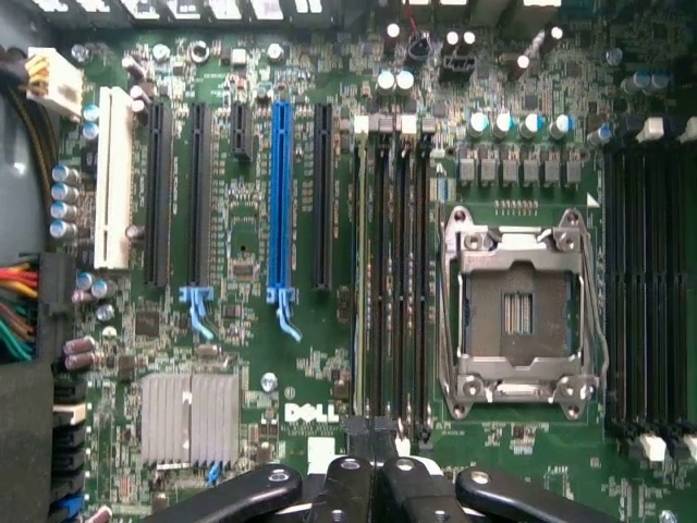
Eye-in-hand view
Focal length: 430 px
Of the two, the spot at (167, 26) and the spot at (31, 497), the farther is the spot at (167, 26).
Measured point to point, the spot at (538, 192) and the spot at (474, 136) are 1.7 in apart.
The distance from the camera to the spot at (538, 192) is 8.4 in.
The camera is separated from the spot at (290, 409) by 8.3 in.
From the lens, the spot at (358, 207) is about 8.4 in away.
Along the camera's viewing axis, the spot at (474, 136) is 8.4 in out.
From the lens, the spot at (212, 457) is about 8.0 in away.
